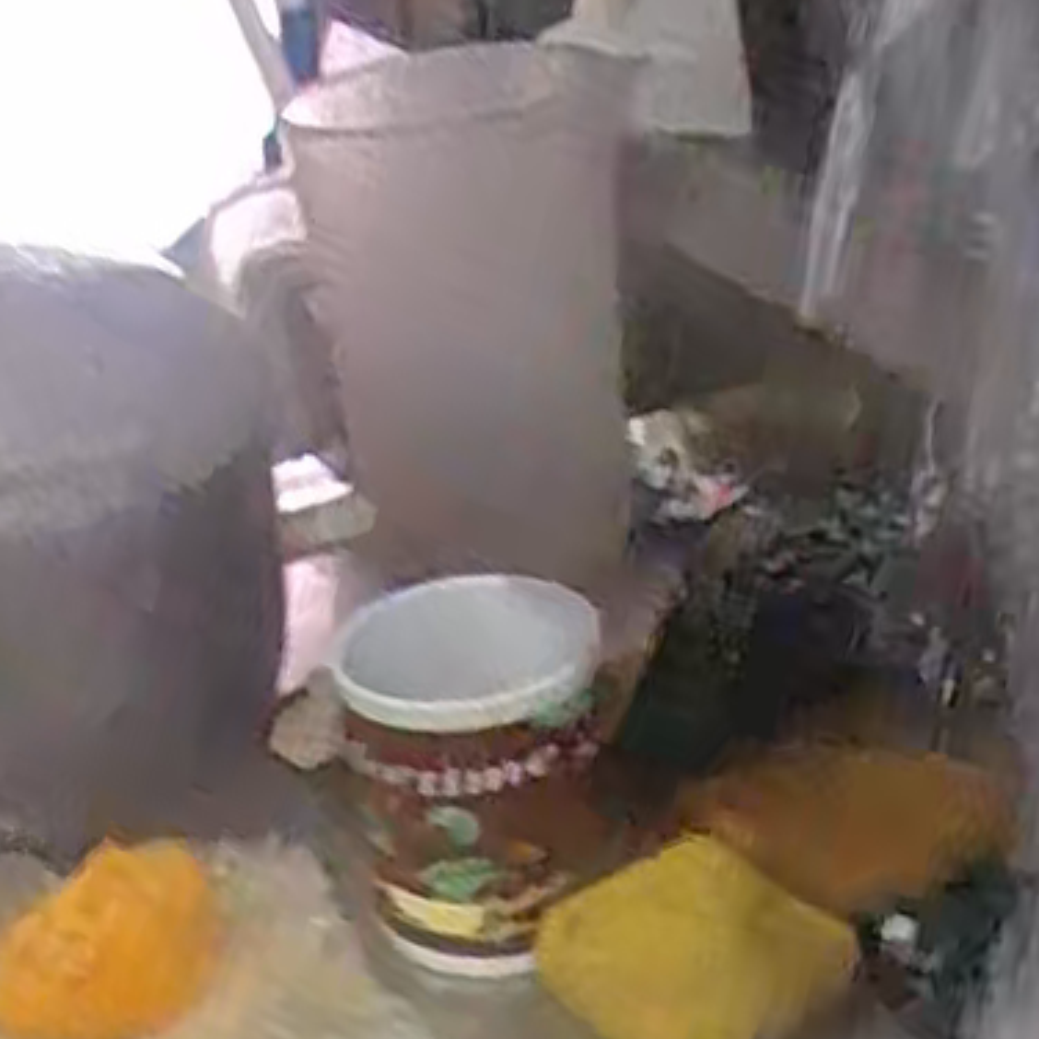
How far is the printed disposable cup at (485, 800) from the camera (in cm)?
54.4
